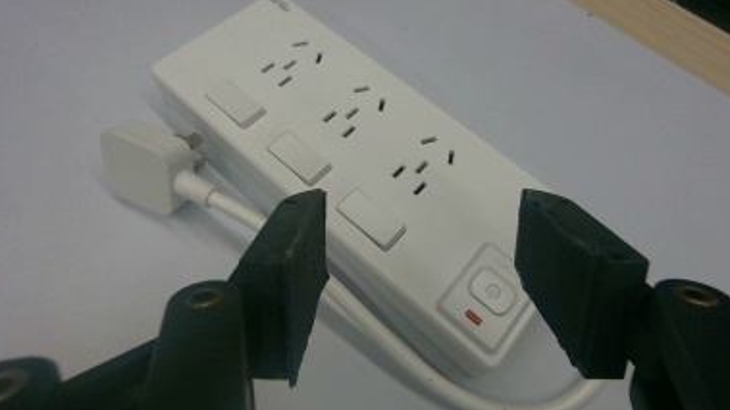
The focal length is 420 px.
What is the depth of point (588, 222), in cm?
8.4
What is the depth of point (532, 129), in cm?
24.3
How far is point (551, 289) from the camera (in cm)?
8.7
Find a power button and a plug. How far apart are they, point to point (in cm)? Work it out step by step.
Power button: at (492, 289), depth ≈ 16.9 cm
Plug: at (149, 154), depth ≈ 17.5 cm
Offset across the image ≈ 15.2 cm
Depth offset = 17.5 − 16.9 = 0.6 cm
Distance = √(offset across the image² + depth offset²) = √(15.2² + 0.6²) = 15.2 cm
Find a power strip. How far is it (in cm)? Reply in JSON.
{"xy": [305, 112], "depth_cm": 20.4}
